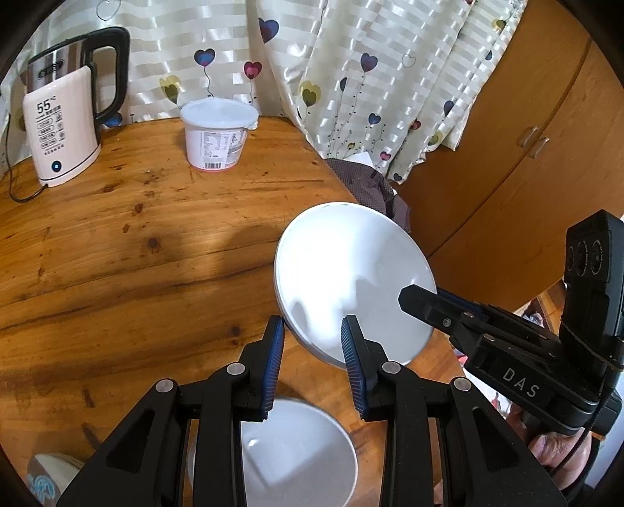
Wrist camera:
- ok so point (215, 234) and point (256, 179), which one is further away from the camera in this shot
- Point (256, 179) is more distant.
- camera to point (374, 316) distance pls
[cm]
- I'd say 17.2 centimetres.
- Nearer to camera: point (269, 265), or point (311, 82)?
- Should be point (269, 265).
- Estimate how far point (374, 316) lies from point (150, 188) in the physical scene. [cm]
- The distance is about 32.4 centimetres.
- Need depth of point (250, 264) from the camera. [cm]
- It's 26.3 centimetres away.
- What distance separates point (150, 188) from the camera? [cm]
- The depth is 27.1 centimetres.
